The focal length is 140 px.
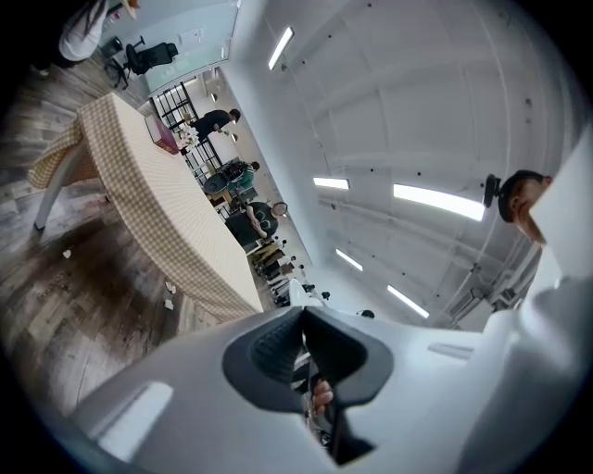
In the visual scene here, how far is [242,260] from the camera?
3.512 ft

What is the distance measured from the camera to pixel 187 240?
0.426 meters

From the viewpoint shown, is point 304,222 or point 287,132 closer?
point 287,132

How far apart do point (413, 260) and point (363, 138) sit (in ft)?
9.628

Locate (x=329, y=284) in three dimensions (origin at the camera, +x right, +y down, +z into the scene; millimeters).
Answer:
(1231, 1892, 5277)

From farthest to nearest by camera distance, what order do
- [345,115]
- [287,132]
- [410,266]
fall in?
[287,132] → [410,266] → [345,115]

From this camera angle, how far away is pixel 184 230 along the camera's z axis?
432 millimetres

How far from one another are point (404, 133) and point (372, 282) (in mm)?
4627

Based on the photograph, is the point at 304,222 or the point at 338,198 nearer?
the point at 338,198

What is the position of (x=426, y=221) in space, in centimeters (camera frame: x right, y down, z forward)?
(246.2, -29.3, 211.3)

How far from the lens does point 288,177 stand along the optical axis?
423.2cm

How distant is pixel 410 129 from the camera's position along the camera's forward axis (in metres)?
1.503

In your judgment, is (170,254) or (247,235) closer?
(170,254)

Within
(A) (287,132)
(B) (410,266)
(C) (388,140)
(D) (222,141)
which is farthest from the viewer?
(D) (222,141)

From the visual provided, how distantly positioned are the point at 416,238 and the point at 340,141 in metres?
2.775

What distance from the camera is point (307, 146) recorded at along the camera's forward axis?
12.900 ft

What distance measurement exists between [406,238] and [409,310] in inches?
101.67

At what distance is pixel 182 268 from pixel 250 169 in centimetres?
225.5

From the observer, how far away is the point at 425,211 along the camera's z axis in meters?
2.043

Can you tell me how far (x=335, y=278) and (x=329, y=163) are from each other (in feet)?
13.855

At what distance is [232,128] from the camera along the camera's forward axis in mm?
5357

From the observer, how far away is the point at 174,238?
397mm

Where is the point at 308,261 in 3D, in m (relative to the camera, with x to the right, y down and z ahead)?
(0.443, 1.106, 6.172)
